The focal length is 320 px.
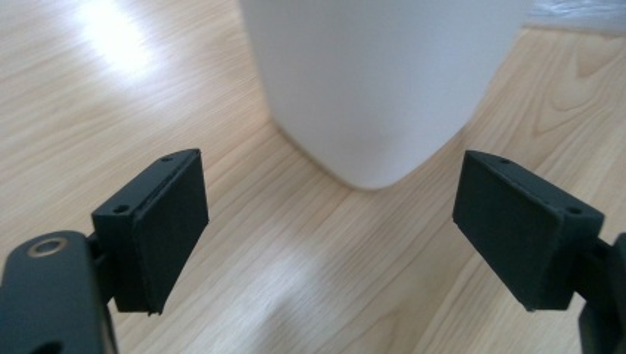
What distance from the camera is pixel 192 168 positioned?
9.5 centimetres

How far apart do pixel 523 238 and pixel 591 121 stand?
0.577 ft

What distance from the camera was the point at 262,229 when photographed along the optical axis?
16.7 cm

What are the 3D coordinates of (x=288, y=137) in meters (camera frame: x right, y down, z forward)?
(-0.015, -0.025, 0.202)

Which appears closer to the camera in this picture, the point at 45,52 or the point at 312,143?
the point at 312,143

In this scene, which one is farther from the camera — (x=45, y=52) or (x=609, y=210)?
(x=45, y=52)

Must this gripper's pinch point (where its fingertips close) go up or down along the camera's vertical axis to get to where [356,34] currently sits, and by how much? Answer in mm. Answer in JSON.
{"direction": "up", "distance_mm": 41}

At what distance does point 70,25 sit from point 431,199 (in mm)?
363

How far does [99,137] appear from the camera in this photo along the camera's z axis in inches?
8.43

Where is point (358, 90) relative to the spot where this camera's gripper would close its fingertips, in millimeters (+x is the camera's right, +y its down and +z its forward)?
(12, -28, 13)

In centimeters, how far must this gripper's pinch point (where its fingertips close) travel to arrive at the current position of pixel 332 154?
5.7

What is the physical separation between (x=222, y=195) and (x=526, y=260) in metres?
0.147

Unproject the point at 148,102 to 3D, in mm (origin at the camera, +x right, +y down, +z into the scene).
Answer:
(-120, -54, 232)

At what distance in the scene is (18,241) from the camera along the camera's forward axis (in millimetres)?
172

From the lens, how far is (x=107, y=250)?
68 mm

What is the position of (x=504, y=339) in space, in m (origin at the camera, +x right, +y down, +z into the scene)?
(0.079, 0.067, 0.131)

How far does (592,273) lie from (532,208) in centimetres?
1.6

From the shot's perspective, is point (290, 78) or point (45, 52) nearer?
point (290, 78)

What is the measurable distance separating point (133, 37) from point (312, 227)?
0.826ft

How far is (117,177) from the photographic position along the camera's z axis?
0.193 m

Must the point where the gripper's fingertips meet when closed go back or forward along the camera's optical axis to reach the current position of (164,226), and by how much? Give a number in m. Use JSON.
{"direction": "back", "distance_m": 0.029}

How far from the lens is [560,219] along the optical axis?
6.6 centimetres

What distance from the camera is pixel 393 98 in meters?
0.122

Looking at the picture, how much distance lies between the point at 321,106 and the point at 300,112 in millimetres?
22

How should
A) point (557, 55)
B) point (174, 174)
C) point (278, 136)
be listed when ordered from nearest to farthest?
point (174, 174) < point (278, 136) < point (557, 55)

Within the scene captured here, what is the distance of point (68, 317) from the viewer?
49 mm

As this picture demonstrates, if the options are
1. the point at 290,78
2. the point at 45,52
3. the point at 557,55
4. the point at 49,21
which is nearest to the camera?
the point at 290,78
